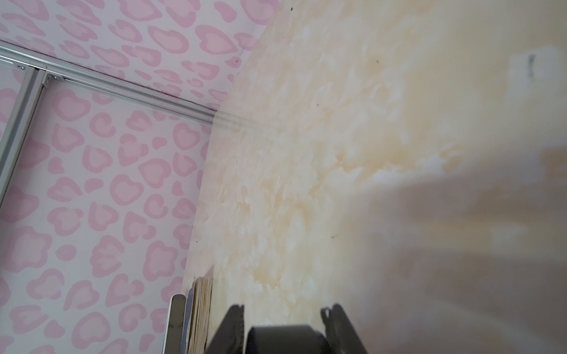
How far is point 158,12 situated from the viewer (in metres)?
0.425

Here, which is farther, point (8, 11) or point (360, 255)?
point (8, 11)

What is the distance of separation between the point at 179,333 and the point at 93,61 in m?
0.572

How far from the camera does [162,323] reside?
663 mm

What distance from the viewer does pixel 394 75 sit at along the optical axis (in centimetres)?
12.3

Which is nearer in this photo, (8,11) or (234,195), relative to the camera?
(234,195)

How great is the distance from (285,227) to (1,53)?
0.760 m

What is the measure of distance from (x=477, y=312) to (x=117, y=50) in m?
0.673

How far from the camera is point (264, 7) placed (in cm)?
38.2

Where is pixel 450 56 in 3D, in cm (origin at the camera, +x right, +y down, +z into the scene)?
(6.3, -4.3, 9.9)

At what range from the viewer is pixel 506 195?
0.075 m

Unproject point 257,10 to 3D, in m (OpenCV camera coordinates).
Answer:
(-0.039, -0.234, 0.391)

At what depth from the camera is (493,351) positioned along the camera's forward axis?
0.235 ft

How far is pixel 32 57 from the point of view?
22.62 inches

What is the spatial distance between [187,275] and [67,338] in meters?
0.305

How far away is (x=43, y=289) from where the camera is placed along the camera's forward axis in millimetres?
576

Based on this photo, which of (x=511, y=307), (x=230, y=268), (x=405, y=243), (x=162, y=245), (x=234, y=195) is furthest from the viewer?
(x=162, y=245)

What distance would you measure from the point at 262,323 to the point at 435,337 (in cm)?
14.2

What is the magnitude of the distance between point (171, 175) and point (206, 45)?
1.157 ft

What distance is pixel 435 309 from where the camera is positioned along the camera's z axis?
0.087 meters

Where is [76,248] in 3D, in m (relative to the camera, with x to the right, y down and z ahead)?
(-0.471, 0.150, 0.607)

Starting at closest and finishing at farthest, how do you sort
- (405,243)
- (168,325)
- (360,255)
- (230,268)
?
(405,243) → (360,255) → (230,268) → (168,325)

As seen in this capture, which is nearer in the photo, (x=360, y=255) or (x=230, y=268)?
(x=360, y=255)
